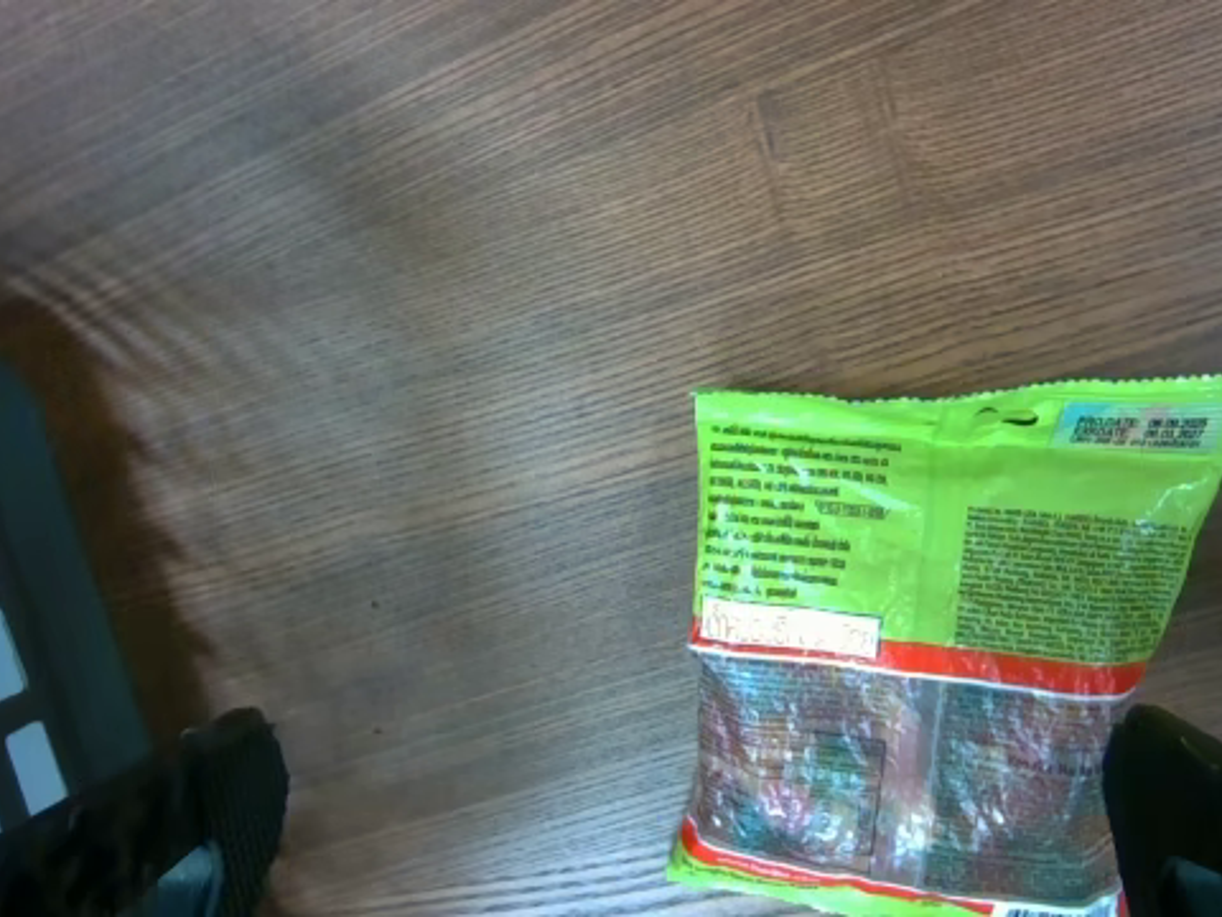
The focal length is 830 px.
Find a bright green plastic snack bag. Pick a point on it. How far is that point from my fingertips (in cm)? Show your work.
Where the fingertips would meet: pixel (691, 753), depth ≈ 9.5 cm
Bright green plastic snack bag: pixel (943, 556), depth ≈ 22.1 cm
Ahead = object depth - fingertip depth = 22.1 - 9.5 = 12.6 cm
Right of the fingertips ≈ 6.6 cm
Down from the fingertips ≈ -0.8 cm
Distance = √(ahead² + right² + down²) = √(12.6² + 6.6² + (-0.8)²) = 14.2 cm
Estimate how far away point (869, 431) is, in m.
0.222
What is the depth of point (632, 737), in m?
0.271
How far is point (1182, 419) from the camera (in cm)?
20.7
